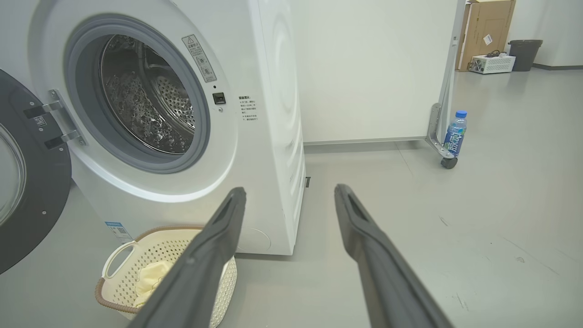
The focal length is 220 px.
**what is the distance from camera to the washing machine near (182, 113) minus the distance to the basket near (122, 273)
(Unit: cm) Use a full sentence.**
The depth of the washing machine near (182, 113) exceeds that of the basket near (122, 273) by 23.2 cm.

